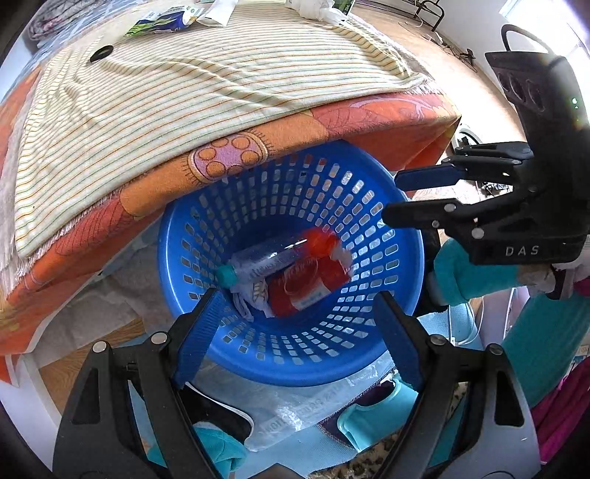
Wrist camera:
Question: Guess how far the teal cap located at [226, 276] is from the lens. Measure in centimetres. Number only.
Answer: 32.0

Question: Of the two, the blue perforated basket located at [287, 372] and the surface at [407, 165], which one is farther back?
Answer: surface at [407, 165]

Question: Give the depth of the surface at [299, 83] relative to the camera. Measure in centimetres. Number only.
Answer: 17.5

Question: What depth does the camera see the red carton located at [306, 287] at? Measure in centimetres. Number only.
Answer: 33.9

